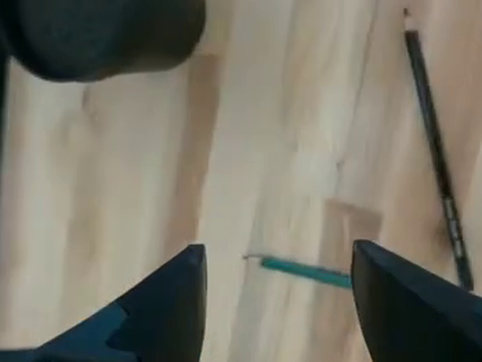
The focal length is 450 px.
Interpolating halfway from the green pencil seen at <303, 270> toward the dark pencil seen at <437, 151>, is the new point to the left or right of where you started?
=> Right.
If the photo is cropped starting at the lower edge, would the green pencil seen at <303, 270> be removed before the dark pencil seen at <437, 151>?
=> Yes.
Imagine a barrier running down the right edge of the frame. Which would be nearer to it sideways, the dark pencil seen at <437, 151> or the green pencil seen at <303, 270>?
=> The dark pencil.
